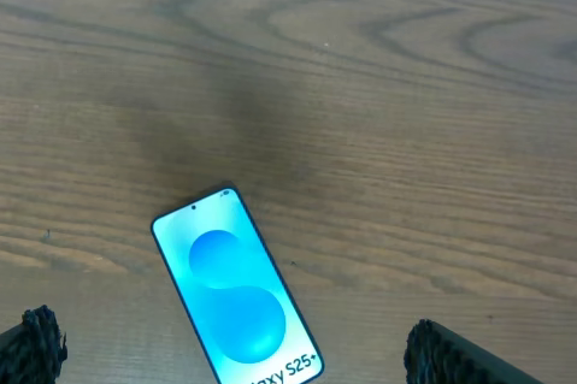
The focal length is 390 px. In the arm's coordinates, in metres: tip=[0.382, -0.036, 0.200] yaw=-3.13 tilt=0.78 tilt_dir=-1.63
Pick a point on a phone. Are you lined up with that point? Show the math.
Phone: pixel (261, 353)
Spot straight below the gripper: (210, 336)
Gap right in the picture ≈ 0.037 m
Gap up in the picture ≈ -0.011 m
Picture right, in the arm's axes = (cos(yaw), sin(yaw)) = (cos(-3.13), sin(-3.13)) = (-1.000, -0.012)
Picture up, in the arm's axes = (-sin(yaw), cos(yaw)) = (0.012, -1.000)
Move = gap right × picture right + gap up × picture up = 0.037 × (-1.000, -0.012) + (-0.011) × (0.012, -1.000) = (-0.037, 0.011) m
Goal = tip + move = (0.382, -0.036) + (-0.037, 0.011) = (0.345, -0.025) m
Distance to move = √((-0.037)² + 0.011²) = 0.039 m
Lined up (within 0.02 m)? 0.039 ≥ 0.02, so no
